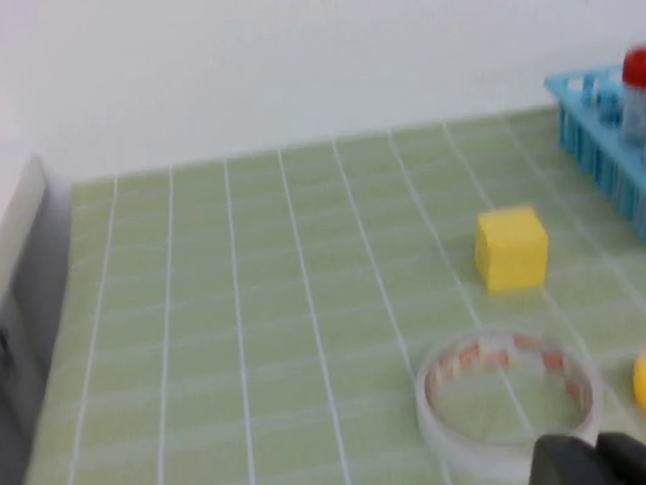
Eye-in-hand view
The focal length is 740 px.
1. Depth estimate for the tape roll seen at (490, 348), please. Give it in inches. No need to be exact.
18 in
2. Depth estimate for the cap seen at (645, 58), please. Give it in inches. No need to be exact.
19 in
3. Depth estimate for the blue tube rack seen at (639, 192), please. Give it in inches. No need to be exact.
20 in
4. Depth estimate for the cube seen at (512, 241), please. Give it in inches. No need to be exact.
19 in
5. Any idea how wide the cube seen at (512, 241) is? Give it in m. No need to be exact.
0.05 m
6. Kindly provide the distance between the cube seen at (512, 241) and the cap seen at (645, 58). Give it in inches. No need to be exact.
6 in
